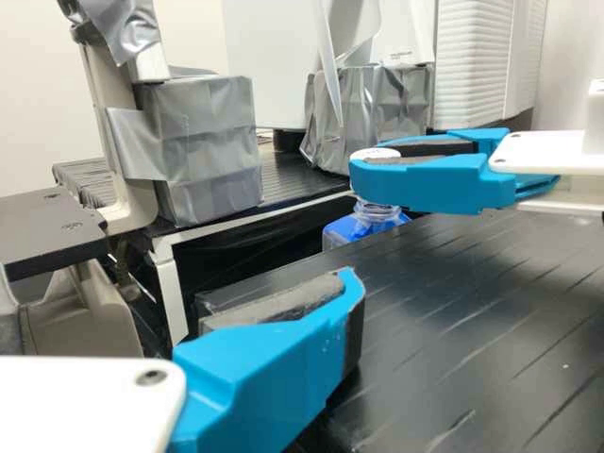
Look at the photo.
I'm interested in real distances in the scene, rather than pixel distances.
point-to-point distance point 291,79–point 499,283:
17 inches
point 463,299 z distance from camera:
8 inches
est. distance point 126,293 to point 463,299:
11 inches
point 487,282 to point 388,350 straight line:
3 inches
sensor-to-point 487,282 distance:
9 inches
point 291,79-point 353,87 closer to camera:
point 353,87
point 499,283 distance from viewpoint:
8 inches
